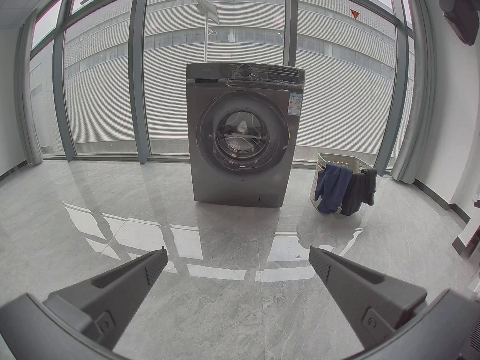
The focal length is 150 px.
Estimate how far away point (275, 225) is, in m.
0.849
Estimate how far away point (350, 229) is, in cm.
79.4
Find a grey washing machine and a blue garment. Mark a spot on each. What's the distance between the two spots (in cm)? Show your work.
Grey washing machine: pixel (243, 108), depth: about 72.2 cm
Blue garment: pixel (334, 179), depth: about 77.9 cm
Difference across the image: about 62.8 cm
Depth difference = 77.9 - 72.2 = 5.7 cm
Straight-line distance = sqrt(difference across the image^2 + depth difference^2) = sqrt(62.8^2 + 5.7^2) = 63.1 cm
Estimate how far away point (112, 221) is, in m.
0.778
